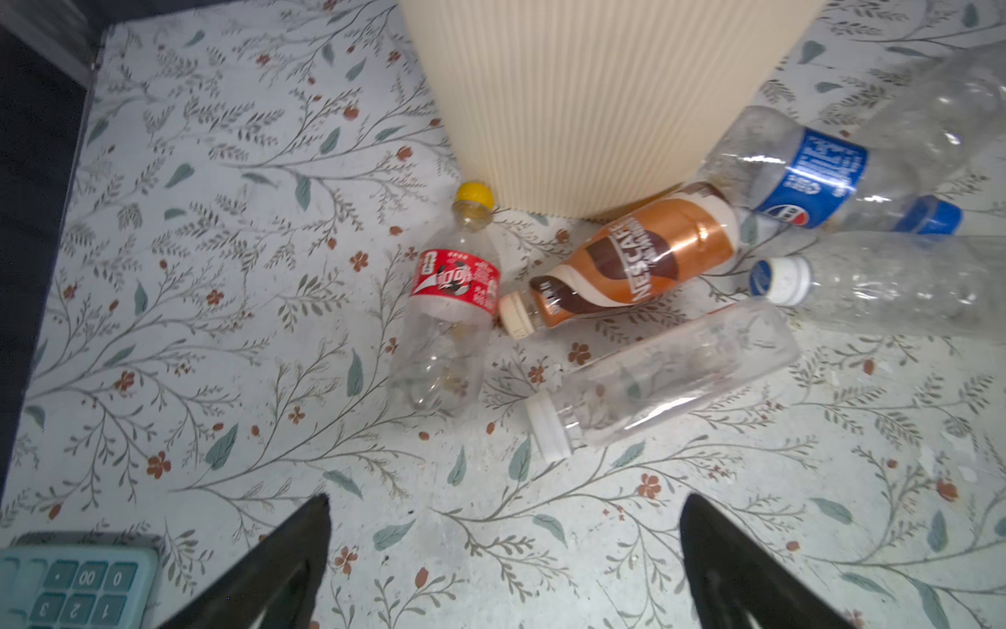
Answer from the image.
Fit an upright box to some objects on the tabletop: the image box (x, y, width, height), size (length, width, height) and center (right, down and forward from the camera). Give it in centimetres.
1. brown plastic bottle: [499, 183, 240, 156]; [15.6, 5.0, 6.5]; [7.5, -2.3, 24.9] cm

